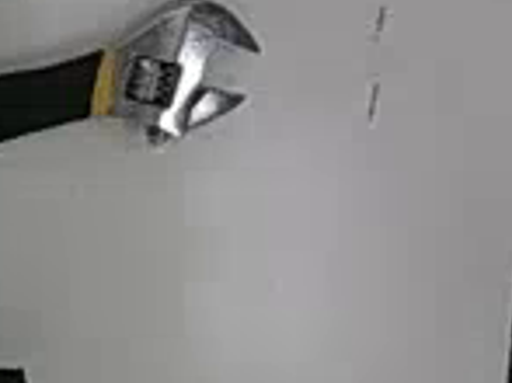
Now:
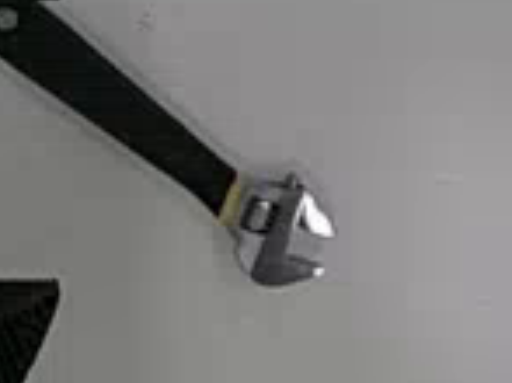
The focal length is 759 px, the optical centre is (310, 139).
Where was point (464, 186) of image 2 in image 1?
[231, 137]
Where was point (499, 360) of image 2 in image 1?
[297, 360]
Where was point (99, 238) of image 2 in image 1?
out of view
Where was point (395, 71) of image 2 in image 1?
out of view
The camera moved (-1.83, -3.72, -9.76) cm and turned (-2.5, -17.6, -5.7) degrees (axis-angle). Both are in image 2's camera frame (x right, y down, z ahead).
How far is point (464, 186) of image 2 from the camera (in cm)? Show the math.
In image 1: (231, 137)
Lens distortion: small
Without the rotation = (231, 137) rotated by (2.5, 17.6, 5.7) degrees = (469, 107)
Parallax in y = 107 - 186 = -79 px
Pixels from centre = 107 - 139 = -32 px
Depth = (focal length * move down - pixels from centre * move ahead) / parallax = (759 * (-3.72) - (-32) * (-9.76)) / (-79) = (-2823.48 - 312.32) / (-79) = -3135.8 / (-79) = 39.7 cm
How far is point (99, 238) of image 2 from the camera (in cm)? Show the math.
In image 1: out of view, so can't triangulate
Depth ≈ 32.7 cm
